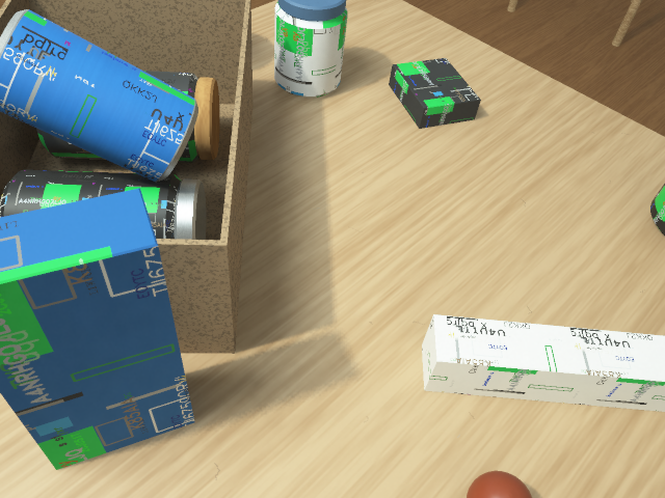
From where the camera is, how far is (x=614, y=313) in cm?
48.3

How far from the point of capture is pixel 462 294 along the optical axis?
483 mm

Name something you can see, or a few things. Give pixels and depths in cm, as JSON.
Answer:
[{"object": "box", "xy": [88, 328], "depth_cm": 27.8}, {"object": "can", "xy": [91, 98], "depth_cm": 36.7}]

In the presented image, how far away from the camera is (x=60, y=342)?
277mm

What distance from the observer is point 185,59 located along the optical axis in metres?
0.57

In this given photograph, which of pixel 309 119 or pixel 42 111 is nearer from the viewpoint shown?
pixel 42 111

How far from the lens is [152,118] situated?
383 mm

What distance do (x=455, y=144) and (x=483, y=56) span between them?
18.6 centimetres

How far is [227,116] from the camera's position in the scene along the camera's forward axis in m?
0.60

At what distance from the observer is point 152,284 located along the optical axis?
0.27 m

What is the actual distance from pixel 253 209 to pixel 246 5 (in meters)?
0.18

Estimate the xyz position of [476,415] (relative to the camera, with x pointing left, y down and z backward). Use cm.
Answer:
(-10.1, 11.7, -41.3)

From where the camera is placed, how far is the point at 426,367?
16.58 inches

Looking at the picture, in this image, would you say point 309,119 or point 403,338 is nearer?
point 403,338

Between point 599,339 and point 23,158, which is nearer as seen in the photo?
point 599,339

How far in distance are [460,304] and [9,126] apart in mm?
402

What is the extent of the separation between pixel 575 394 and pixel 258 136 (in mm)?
371

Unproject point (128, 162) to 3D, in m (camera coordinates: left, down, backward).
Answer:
(0.137, -0.058, -0.397)
